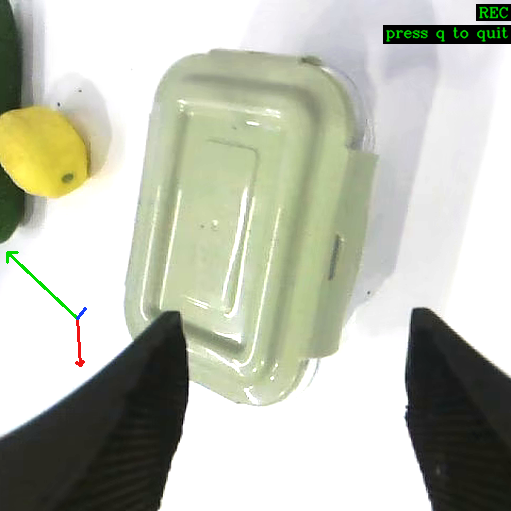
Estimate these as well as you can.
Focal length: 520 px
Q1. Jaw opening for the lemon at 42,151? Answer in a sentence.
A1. That'd be about 0.048 m.

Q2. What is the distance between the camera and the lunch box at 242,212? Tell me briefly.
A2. Depth: 0.209 m.

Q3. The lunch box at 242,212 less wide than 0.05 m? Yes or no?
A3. no

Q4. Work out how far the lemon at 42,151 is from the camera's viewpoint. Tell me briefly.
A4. 0.307 m.

